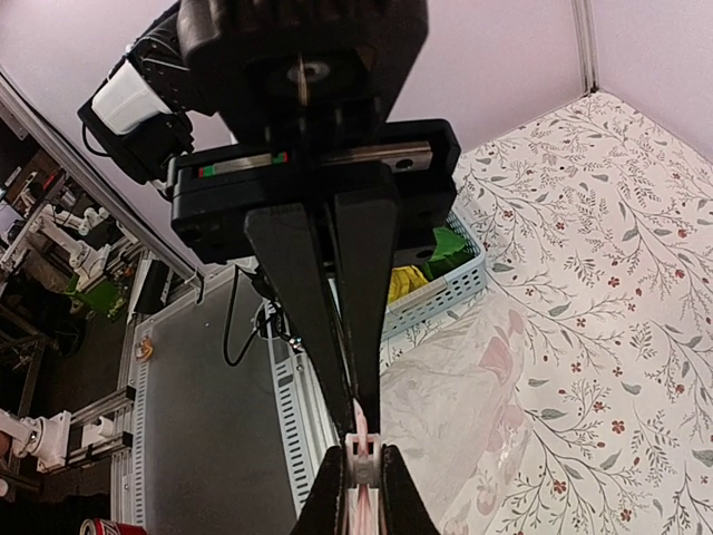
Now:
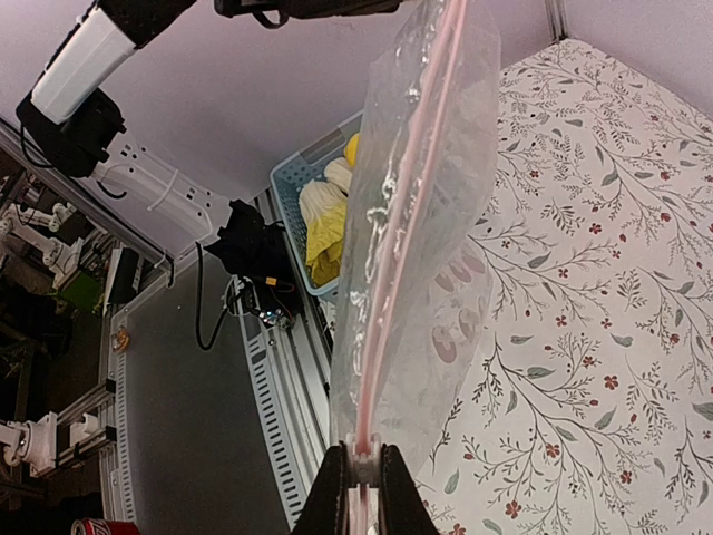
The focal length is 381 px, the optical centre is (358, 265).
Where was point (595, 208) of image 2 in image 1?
[615, 263]
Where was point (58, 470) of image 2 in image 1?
[67, 468]
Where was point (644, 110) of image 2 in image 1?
[667, 168]
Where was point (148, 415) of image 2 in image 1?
[168, 425]
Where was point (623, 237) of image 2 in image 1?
[639, 292]
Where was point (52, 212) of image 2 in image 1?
[84, 216]
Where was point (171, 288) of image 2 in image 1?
[199, 304]
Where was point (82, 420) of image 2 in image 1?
[98, 423]
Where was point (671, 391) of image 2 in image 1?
[673, 438]
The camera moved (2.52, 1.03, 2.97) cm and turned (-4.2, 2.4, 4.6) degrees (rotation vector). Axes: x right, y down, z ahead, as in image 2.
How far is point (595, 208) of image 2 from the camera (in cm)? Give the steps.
In image 1: (615, 263)
Lens distortion: too large to triangulate
Estimated depth: about 43.6 cm
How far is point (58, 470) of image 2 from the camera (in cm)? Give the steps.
In image 1: (67, 468)
Lens distortion: too large to triangulate
Estimated depth: about 62.7 cm
